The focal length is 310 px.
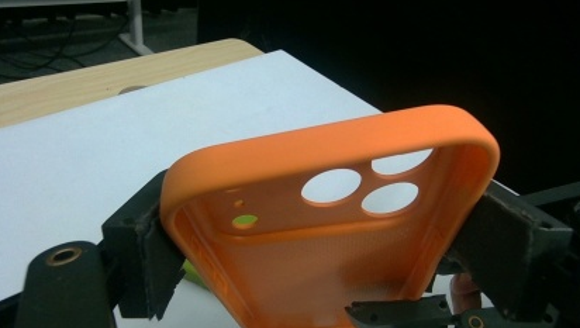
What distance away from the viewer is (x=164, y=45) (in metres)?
1.753

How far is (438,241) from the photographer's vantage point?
0.087m

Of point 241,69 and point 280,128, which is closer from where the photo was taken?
point 280,128

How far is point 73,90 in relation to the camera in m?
0.345

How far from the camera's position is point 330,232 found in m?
0.087

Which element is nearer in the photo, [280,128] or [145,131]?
[145,131]

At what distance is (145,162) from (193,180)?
0.778 ft

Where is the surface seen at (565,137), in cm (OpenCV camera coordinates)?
(53.4, -5.2, 58.8)

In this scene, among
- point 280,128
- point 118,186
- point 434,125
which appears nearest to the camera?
point 434,125

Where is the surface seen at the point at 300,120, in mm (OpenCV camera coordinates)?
(13, -55, 383)

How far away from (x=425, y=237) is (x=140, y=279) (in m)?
0.078

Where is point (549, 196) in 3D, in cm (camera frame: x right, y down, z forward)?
(11.3, 1.4, 13.3)

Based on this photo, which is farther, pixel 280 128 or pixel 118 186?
pixel 280 128

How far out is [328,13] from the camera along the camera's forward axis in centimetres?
103.2

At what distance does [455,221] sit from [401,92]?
0.850 m

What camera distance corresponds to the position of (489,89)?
0.670 m

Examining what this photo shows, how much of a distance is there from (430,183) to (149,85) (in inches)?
15.51

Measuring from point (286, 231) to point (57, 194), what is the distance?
0.224 m

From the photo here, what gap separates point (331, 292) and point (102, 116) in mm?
288

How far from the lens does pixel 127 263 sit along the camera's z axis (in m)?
0.065

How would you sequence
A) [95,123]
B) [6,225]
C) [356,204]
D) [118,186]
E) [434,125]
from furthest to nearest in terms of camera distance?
[95,123] → [118,186] → [6,225] → [356,204] → [434,125]

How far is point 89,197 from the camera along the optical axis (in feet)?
0.762

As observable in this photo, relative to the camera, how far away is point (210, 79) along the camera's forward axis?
1.297 ft
